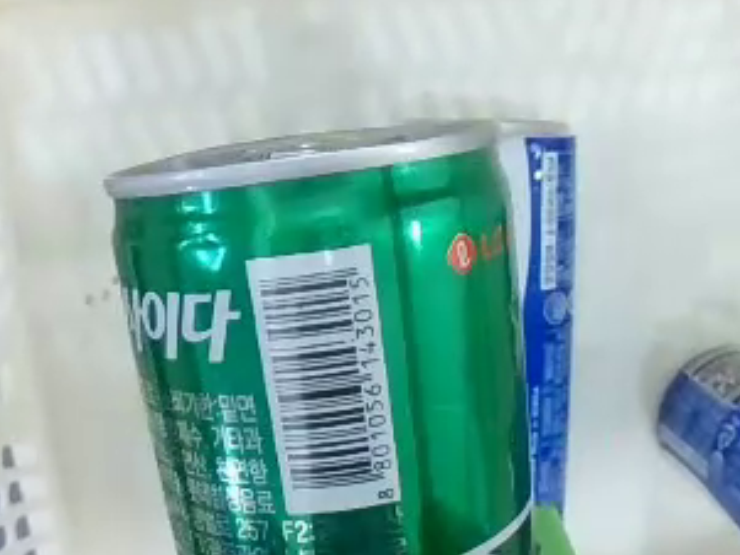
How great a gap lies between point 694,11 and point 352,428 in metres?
0.237

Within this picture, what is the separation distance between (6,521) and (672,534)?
234 mm

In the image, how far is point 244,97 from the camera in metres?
0.273

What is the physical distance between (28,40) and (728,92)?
0.231 metres

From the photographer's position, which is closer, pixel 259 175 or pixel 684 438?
pixel 259 175

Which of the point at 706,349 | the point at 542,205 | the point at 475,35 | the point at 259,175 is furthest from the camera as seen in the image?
the point at 706,349

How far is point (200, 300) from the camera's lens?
9.9 cm

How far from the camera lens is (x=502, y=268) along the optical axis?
0.110 metres

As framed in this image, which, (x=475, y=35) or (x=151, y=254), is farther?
(x=475, y=35)

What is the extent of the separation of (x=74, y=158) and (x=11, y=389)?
0.076 metres

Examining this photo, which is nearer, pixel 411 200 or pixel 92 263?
pixel 411 200

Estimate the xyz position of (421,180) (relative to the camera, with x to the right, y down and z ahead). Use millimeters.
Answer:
(6, -11, 100)

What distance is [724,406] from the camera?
26.7 cm

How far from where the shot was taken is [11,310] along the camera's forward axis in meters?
0.270

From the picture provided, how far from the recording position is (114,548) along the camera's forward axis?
0.293 m

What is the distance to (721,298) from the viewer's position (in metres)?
0.299

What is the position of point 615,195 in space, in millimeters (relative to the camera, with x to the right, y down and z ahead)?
(82, -28, 289)

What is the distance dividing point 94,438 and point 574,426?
164 millimetres

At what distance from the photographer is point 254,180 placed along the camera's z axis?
9.6 cm

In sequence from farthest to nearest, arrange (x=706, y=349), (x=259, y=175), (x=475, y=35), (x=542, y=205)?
(x=706, y=349)
(x=475, y=35)
(x=542, y=205)
(x=259, y=175)

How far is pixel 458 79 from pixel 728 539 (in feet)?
0.655

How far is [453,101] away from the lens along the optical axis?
279mm

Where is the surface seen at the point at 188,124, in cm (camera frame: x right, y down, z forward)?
(-5.6, -4.9, 27.3)
